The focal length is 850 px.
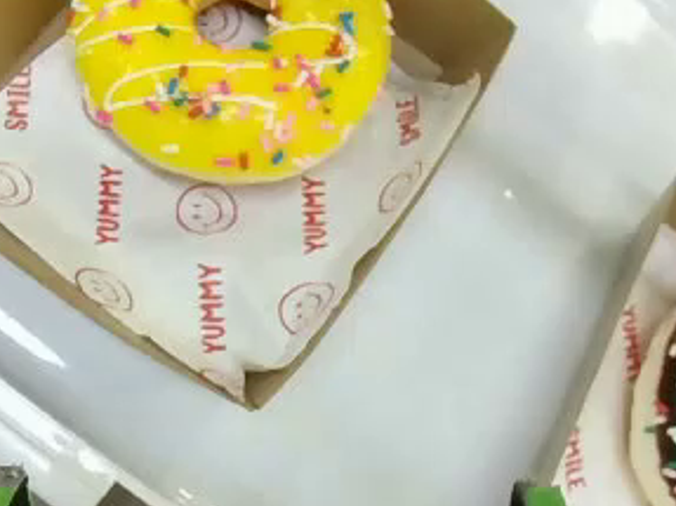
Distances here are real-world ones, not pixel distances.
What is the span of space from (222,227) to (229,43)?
0.182ft

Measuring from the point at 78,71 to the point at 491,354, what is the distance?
148 millimetres

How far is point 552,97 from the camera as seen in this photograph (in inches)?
11.19

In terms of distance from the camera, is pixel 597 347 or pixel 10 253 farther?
pixel 597 347

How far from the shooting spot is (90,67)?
22.3cm

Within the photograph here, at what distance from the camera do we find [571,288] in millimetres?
272

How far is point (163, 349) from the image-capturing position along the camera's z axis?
0.222m

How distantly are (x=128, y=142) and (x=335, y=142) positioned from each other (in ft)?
0.187

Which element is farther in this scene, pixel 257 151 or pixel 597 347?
pixel 597 347

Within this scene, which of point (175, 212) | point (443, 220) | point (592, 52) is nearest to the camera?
point (175, 212)

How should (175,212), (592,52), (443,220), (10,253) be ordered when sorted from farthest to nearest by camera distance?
(592,52)
(443,220)
(175,212)
(10,253)

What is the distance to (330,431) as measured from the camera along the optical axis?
24.5cm

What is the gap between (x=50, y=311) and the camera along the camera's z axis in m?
0.232

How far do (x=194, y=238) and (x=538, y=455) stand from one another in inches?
4.89

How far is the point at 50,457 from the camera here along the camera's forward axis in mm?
210

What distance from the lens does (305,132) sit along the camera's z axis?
0.231 m

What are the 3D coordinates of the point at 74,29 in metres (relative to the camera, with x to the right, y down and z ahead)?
(-0.073, -0.063, 0.226)

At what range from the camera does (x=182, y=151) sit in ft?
0.736

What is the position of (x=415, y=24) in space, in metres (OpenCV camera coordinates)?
(0.025, -0.071, 0.260)

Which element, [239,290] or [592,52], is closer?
[239,290]

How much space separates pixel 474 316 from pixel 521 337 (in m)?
0.017

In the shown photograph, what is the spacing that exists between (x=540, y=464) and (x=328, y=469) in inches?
2.55

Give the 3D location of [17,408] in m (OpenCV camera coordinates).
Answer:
(-0.083, 0.041, 0.211)
